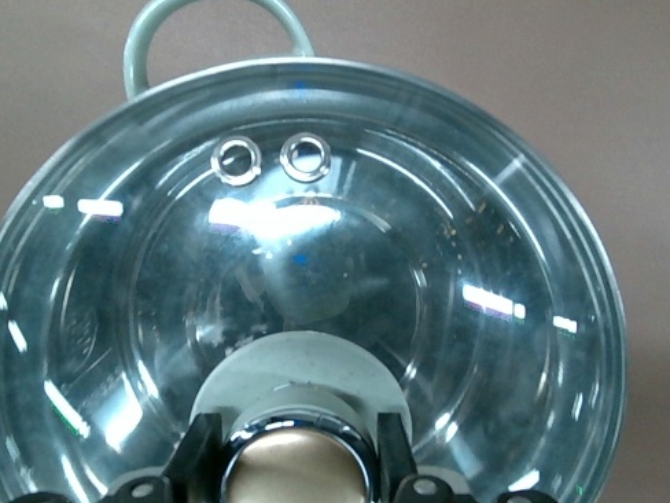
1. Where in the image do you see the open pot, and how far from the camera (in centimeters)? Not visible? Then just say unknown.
unknown
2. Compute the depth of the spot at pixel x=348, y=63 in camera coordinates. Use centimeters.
18.0 cm
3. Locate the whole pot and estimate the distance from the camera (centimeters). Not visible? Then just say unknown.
x=574, y=215, 19.2 cm
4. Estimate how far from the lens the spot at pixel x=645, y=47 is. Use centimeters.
32.1 cm
